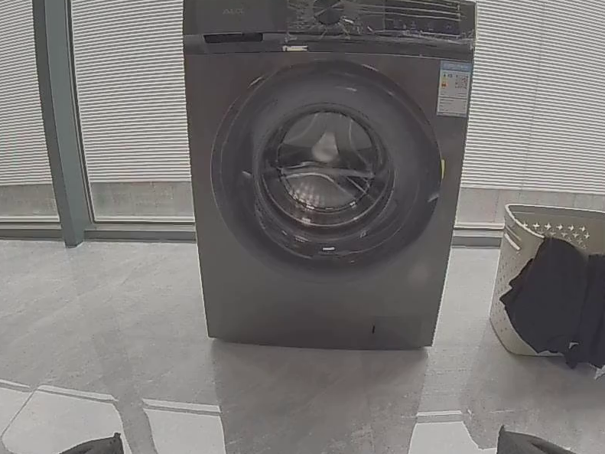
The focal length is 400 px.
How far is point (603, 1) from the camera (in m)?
1.264
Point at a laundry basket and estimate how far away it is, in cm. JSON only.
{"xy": [595, 231], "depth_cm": 102.2}
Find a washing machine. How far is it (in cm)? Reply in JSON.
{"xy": [325, 105], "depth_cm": 75.2}
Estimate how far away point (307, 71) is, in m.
0.723
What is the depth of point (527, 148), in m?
1.537
